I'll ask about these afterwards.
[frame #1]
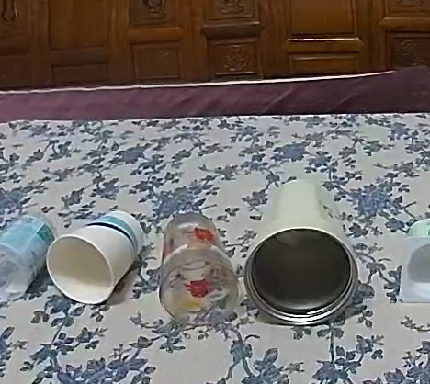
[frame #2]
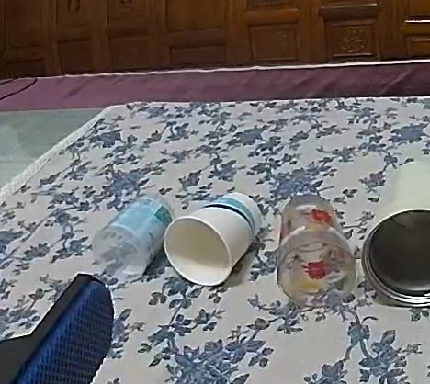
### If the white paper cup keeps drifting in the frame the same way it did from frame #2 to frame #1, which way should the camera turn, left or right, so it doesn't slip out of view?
left

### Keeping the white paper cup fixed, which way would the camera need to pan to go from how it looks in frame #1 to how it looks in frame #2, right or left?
left

